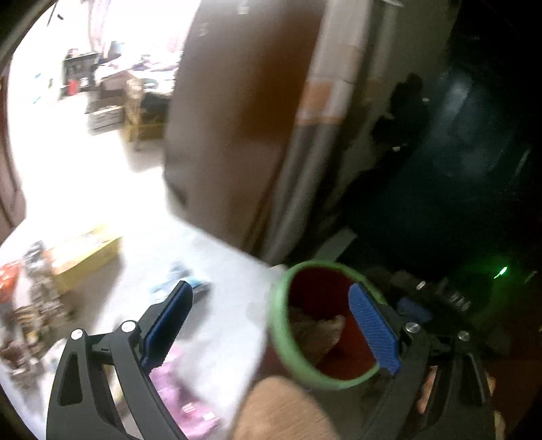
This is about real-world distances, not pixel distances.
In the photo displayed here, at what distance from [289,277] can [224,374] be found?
0.188 m

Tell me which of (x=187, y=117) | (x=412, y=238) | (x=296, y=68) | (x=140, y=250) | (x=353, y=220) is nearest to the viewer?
(x=296, y=68)

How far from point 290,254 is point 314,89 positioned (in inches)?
14.43

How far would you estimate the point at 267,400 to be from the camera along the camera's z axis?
0.201 meters

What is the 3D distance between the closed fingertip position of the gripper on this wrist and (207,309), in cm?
20.1

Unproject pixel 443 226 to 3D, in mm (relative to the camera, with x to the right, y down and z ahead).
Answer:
(920, -11, 839)

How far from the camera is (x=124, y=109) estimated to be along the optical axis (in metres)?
1.296

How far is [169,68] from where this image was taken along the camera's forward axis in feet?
5.081

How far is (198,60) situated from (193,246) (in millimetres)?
744

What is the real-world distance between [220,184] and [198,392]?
0.439 m

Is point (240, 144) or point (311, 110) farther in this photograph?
point (240, 144)

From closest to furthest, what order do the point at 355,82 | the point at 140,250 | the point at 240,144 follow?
the point at 355,82
the point at 140,250
the point at 240,144

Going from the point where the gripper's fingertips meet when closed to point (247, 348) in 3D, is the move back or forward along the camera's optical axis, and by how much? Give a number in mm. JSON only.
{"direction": "forward", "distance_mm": 132}

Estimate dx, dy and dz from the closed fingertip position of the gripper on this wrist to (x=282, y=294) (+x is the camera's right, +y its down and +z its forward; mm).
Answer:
(15, 65, 174)

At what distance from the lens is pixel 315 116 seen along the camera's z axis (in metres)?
0.262

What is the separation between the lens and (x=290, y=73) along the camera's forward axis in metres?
0.265

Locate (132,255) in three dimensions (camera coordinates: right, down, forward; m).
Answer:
(-0.233, 0.046, 0.289)

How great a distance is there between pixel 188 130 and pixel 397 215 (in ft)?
3.889

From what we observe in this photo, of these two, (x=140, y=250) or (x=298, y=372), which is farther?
(x=140, y=250)

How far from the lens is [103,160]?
1020 millimetres

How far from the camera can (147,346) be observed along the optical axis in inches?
2.52

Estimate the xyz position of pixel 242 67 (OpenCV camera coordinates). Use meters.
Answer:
(-0.060, -0.324, 0.323)

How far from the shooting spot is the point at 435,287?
0.532 feet

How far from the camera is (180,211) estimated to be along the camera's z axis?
101.1 cm

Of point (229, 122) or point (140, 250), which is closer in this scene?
point (140, 250)

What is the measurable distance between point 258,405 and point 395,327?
0.232m

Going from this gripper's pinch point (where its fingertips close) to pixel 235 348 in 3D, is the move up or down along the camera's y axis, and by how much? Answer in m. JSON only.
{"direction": "down", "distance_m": 0.135}
